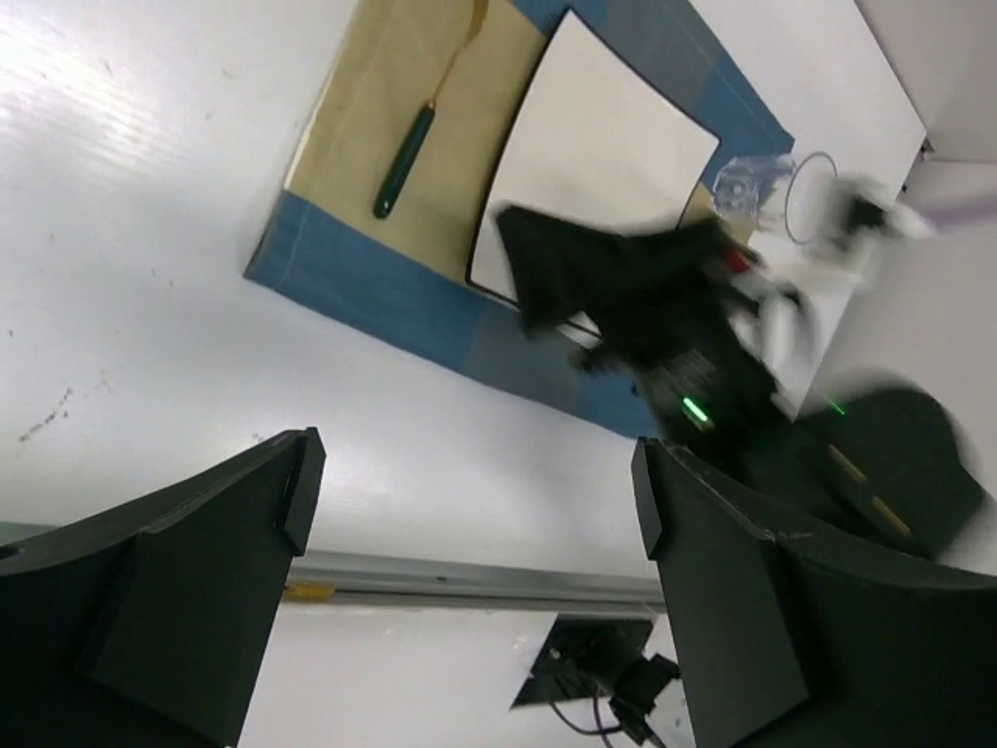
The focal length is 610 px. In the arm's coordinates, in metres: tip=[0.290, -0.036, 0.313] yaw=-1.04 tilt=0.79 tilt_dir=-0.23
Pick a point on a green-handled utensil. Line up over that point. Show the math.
Green-handled utensil: pixel (413, 141)
Going straight down, the gripper lands at: (214, 271)
Error right in the picture ≈ 0.136 m
Error up in the picture ≈ 0.079 m
Picture right, in the arm's axes = (cos(yaw), sin(yaw)) = (cos(-1.04), sin(-1.04)) = (0.506, -0.862)
Picture up, in the arm's axes = (-sin(yaw), cos(yaw)) = (0.862, 0.506)
Move = error right × picture right + error up × picture up = 0.136 × (0.506, -0.862) + 0.079 × (0.862, 0.506) = (0.137, -0.077) m
New position = tip + move = (0.290, -0.036) + (0.137, -0.077) = (0.427, -0.113) m
Distance to move = √(0.137² + (-0.077)²) = 0.157 m
Already lined up (within 0.02 m)? 0.157 ≥ 0.02, so no
